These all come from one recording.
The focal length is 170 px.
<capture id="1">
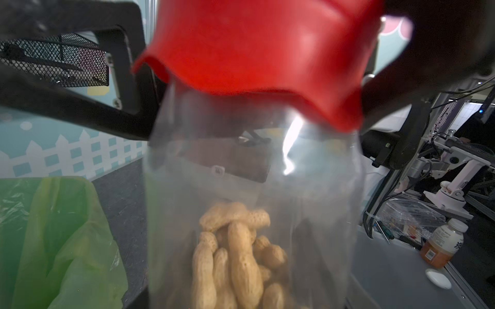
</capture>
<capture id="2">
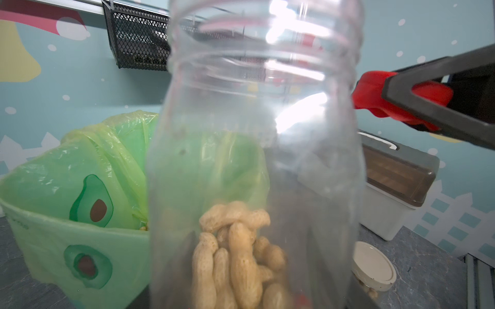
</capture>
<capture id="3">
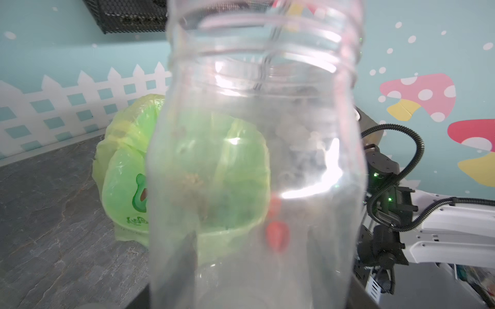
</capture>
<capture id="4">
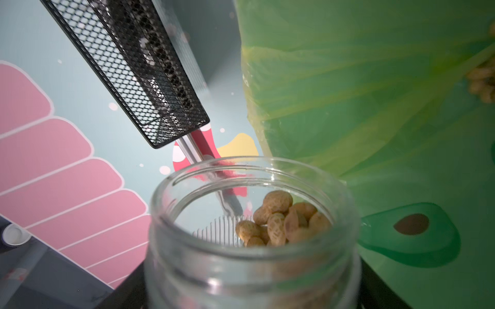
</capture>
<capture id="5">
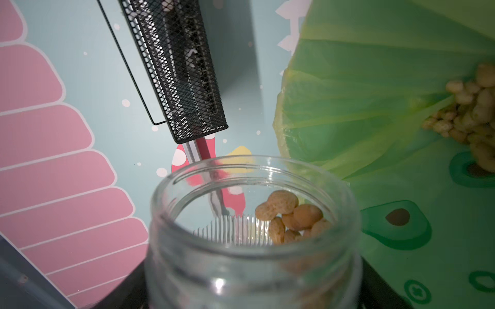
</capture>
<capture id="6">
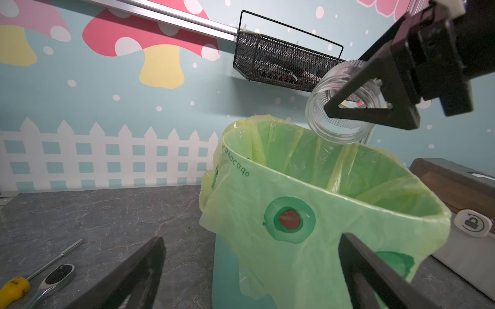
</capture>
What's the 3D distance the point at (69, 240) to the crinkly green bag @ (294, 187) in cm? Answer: 43.2
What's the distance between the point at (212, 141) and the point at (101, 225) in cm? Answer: 32.8
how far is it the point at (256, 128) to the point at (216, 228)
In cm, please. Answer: 15.0
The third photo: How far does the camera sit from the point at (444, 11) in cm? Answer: 45.6
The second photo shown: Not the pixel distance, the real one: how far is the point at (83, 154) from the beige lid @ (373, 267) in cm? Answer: 48.0
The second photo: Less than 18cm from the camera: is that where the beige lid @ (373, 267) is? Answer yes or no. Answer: no
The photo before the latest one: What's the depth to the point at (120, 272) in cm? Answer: 56.7
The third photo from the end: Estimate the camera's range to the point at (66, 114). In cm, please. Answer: 36.3
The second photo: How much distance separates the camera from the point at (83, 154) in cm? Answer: 18.7
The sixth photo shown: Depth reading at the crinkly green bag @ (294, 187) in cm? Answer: 13.1
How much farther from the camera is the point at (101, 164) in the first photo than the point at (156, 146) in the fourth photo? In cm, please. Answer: 41.2
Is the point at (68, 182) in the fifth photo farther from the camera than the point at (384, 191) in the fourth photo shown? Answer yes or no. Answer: yes
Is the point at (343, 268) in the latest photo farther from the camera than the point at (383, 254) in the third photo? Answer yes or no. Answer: no
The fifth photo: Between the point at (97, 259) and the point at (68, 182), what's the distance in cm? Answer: 25.8
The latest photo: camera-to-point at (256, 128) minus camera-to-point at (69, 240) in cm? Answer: -4.4
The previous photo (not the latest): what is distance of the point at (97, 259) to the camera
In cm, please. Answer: 52.6
